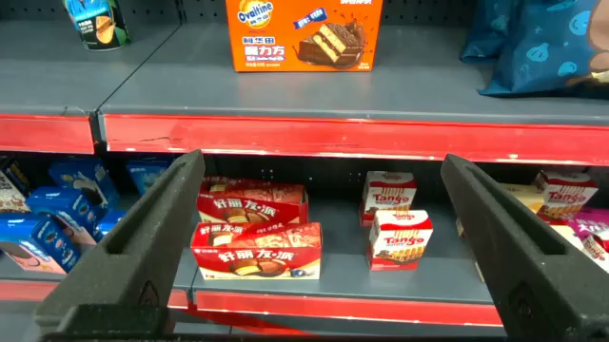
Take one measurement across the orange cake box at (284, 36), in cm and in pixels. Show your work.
True size ~ 17.0 cm
Edge pixels: (230, 36), (377, 36)
Apparent size = 377 - 230 = 147 px
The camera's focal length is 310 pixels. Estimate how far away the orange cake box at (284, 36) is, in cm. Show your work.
Depth = focal length * true size / apparent size = 310 * 17.0 / 147 = 35.9 cm
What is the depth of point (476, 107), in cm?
32.9
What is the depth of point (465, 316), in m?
0.617
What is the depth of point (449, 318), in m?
0.621
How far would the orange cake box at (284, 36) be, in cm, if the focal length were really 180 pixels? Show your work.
Depth = focal length * true size / apparent size = 180 * 17.0 / 147 = 20.8 cm
